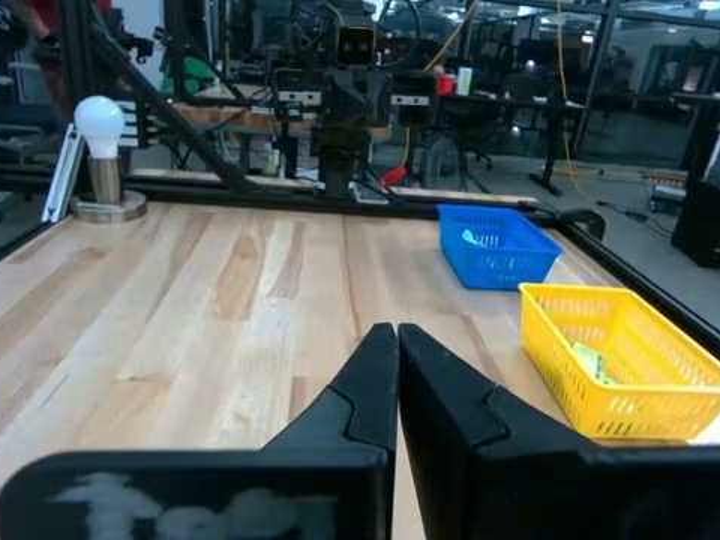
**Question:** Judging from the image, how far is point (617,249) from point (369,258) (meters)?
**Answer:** approximately 2.95 metres

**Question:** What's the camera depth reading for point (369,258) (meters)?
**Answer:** approximately 0.62 metres

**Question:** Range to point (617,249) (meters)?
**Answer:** approximately 3.08 metres

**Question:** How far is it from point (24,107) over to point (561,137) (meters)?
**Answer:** approximately 4.11 metres

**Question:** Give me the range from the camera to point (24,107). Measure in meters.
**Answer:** approximately 2.95 metres

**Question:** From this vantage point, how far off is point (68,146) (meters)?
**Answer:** approximately 0.66 metres

